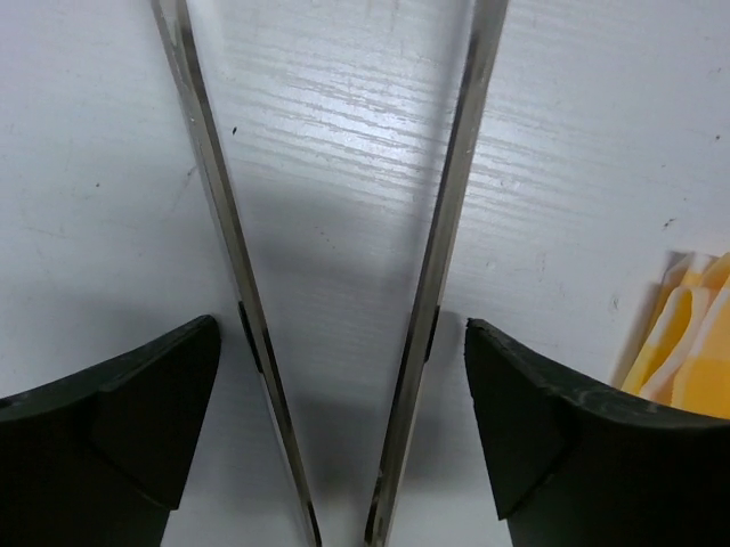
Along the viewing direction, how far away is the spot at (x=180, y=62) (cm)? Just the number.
13.4

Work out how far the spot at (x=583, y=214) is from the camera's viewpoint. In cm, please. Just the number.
15.3

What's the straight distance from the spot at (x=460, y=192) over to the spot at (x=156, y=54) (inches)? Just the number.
4.1

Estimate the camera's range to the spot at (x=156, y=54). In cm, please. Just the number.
13.3

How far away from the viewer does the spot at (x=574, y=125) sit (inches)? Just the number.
5.8

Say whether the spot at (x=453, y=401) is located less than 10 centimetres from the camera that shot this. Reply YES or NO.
NO

